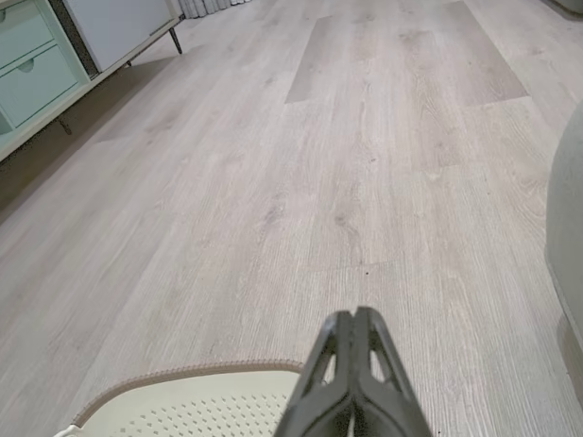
Am I right that the spot at pixel column 102, row 297 is closer to the camera than the spot at pixel column 434, row 385, or not? Answer yes or no.
Answer:
No
distance from the spot at pixel column 127, row 260 to the spot at pixel column 164, row 225?
Answer:
The distance of the spot at pixel column 127, row 260 from the spot at pixel column 164, row 225 is about 13.3 cm.
Find the distance between the spot at pixel column 395, row 296 and the camera.
Answer:
From the viewpoint of this photo, the spot at pixel column 395, row 296 is 77.3 cm away.
Measure the spot at pixel column 429, row 138 to the spot at pixel column 423, row 96, straight line.
Answer:
Between the spot at pixel column 429, row 138 and the spot at pixel column 423, row 96, the distance is 28.6 cm.
Tell me how far into the scene the spot at pixel column 127, row 260 sits, measured from the camera.
Answer:
From the viewpoint of this photo, the spot at pixel column 127, row 260 is 113.3 cm away.
Which sits in front relative to the camera, the spot at pixel column 423, row 96 or the spot at pixel column 164, row 225?
Answer:
Measured from the camera, the closer of the spot at pixel column 423, row 96 and the spot at pixel column 164, row 225 is the spot at pixel column 164, row 225.
